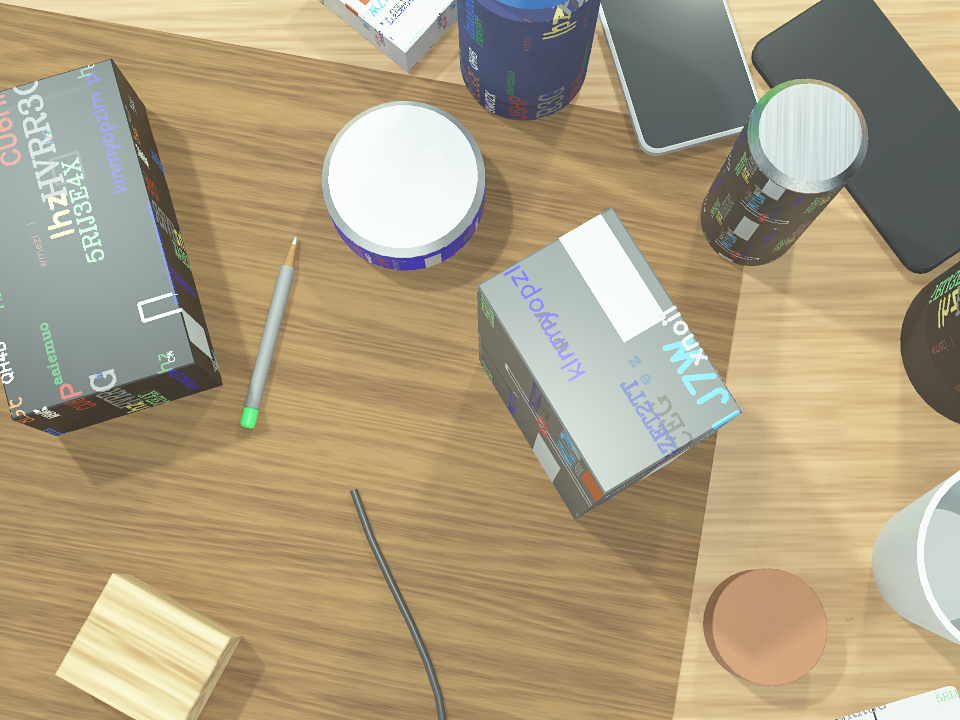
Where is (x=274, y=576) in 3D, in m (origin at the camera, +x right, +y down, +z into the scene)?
(-0.106, 0.111, 0.655)

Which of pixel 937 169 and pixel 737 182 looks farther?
pixel 937 169

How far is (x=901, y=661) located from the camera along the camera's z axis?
2.124 feet

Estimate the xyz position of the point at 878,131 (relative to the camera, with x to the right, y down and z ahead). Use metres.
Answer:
(0.216, -0.124, 0.690)

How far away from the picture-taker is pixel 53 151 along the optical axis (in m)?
0.629

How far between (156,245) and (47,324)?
6.4 centimetres

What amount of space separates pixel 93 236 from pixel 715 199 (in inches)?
12.13

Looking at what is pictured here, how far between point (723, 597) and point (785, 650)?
0.039m

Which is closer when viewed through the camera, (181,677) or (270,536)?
(181,677)

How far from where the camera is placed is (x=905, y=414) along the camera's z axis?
26.39 inches

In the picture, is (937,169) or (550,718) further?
(937,169)

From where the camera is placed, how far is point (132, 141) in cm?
63.0

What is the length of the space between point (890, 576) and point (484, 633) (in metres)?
0.202

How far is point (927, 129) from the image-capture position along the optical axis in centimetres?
69.0

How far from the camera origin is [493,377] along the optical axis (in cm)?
64.9

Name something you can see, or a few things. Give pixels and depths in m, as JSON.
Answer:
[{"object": "cylinder", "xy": [765, 626], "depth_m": 0.624}, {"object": "box", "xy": [597, 363], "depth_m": 0.502}]

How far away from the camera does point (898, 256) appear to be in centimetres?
68.2

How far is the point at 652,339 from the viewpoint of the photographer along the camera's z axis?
50.3cm
